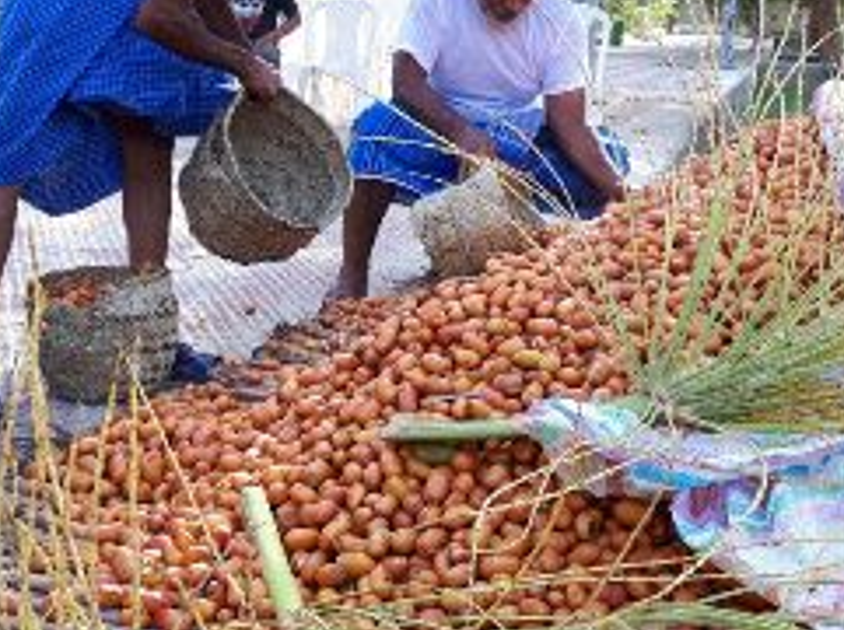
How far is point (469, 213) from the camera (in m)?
4.27
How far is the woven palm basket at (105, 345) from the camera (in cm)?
357.0
